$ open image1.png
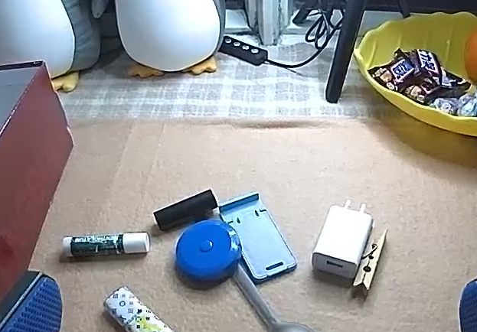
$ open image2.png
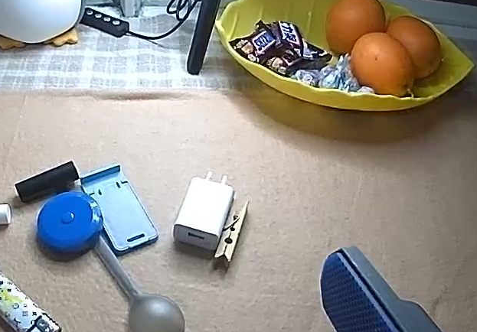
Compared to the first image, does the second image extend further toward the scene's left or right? Right.
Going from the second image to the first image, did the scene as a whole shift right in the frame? Yes.
